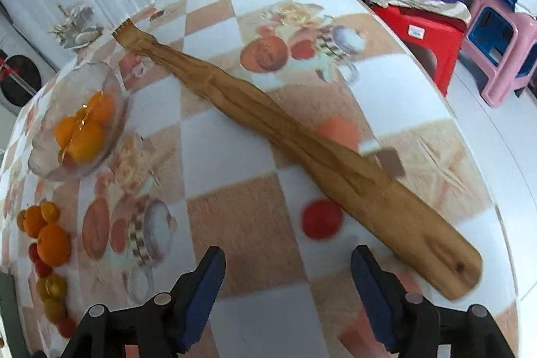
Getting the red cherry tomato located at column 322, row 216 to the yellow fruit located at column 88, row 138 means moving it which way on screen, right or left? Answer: Left.
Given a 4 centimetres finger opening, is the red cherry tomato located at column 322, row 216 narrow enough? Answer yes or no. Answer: Yes.
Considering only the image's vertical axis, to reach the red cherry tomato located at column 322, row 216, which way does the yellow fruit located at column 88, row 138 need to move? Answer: Down.
